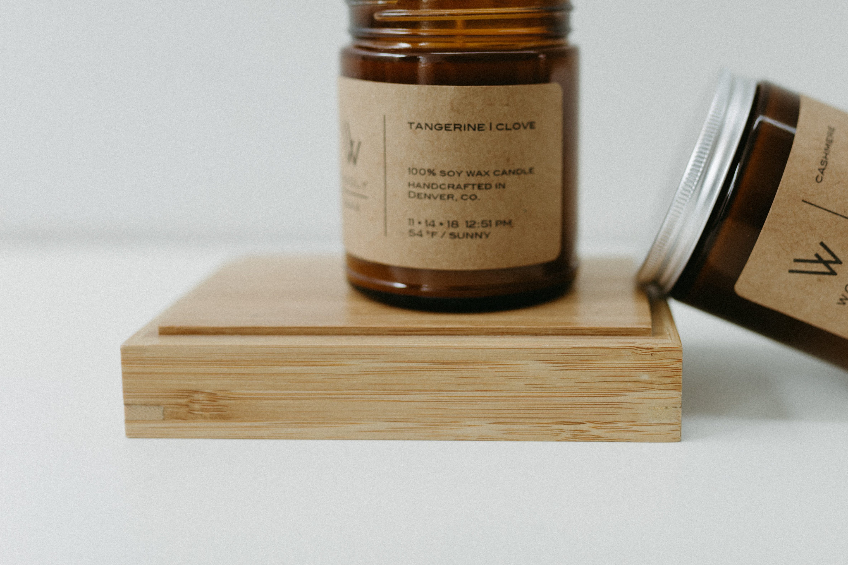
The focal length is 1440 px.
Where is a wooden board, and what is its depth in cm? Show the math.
Position in the image: (404, 367)
Edges: (122, 358), (681, 372)
Size in pixels = sqrt((681 - 122)^2 + (372 - 358)^2) = 559 px
True size ≈ 16.3 cm
Depth = focal length * true size / size in pixels = 1440 * 16.3 / 559 = 42.0 cm
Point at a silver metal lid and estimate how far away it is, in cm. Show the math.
Position in the image: (700, 182)
Edges: (657, 285), (743, 77)
Size in pixels = sqrt((743 - 657)^2 + (285 - 77)^2) = 225 px
True size ≈ 6.6 cm
Depth = focal length * true size / size in pixels = 1440 * 6.6 / 225 = 42.2 cm
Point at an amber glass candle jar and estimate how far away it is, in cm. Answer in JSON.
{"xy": [828, 235], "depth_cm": 42.0}
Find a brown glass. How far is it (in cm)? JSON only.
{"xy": [797, 334], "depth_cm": 43.6}
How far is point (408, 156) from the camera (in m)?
0.429
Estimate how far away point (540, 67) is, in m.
0.431
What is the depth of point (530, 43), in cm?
43.4
